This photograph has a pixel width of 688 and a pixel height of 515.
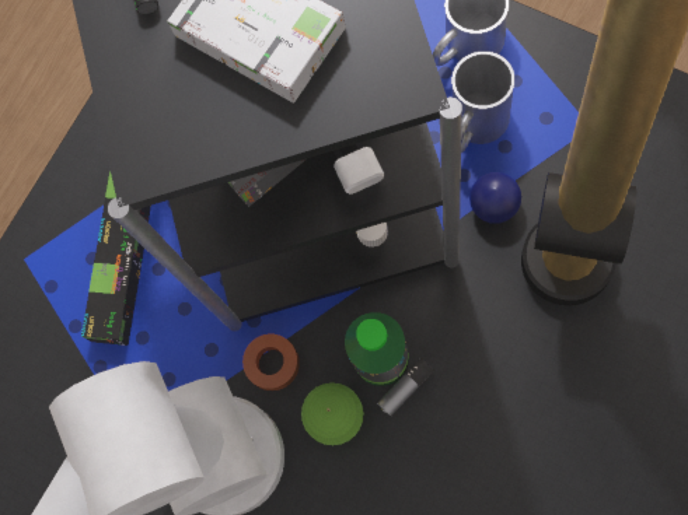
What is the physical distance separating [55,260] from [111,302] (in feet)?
0.37

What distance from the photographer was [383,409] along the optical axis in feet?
3.79

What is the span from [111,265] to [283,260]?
7.86 inches

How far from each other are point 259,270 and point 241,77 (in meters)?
0.43

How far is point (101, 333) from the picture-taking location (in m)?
1.18

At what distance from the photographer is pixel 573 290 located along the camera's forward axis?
1.15m

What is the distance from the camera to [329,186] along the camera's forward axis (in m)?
1.00

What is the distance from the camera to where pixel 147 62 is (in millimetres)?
817

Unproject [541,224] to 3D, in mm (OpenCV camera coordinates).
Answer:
(187, -31, 999)

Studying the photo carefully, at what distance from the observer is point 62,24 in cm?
234.3

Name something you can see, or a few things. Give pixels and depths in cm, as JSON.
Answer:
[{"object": "ball", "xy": [495, 198], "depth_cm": 115.9}, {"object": "box", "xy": [257, 24], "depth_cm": 78.7}, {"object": "mug", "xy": [484, 88], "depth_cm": 124.0}]

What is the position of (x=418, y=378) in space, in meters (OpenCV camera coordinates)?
(0.081, 0.133, 1.153)

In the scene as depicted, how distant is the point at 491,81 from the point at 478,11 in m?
0.11

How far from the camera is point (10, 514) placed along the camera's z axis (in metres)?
1.18

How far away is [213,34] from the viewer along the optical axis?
0.79 metres
